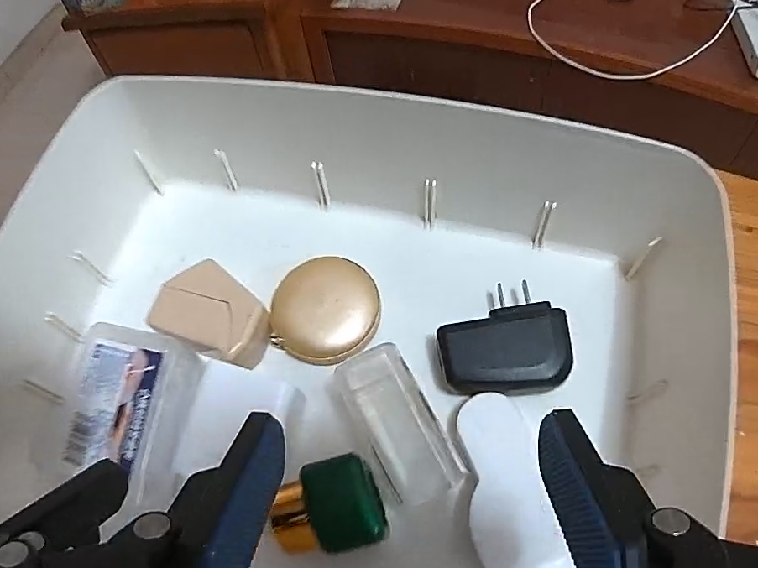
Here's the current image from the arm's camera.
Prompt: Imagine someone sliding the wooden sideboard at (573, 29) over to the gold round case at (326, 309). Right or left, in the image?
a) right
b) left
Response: b

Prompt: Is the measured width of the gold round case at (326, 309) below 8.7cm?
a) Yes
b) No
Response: a

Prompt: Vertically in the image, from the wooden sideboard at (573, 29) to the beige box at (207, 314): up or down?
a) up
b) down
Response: b

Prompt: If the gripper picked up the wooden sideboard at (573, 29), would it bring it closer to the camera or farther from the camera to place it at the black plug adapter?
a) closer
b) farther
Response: a

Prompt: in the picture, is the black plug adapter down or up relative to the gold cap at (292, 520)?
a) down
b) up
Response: b

